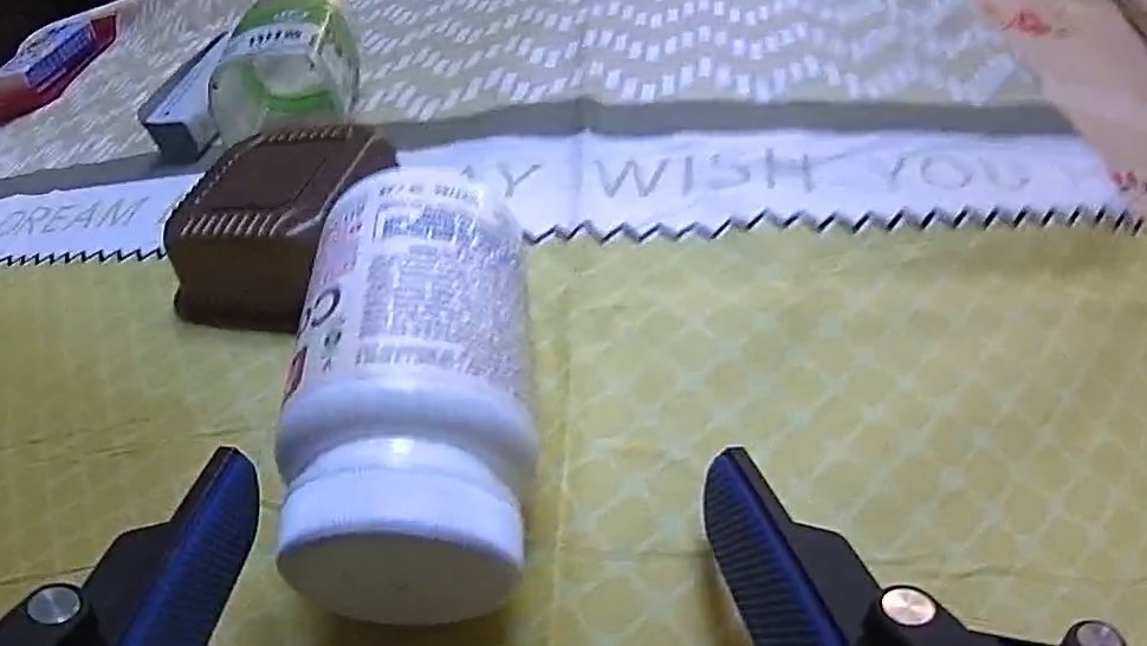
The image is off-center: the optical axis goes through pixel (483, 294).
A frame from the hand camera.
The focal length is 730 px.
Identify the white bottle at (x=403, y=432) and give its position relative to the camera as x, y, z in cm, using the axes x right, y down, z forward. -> [-1.1, 2.2, 10.2]
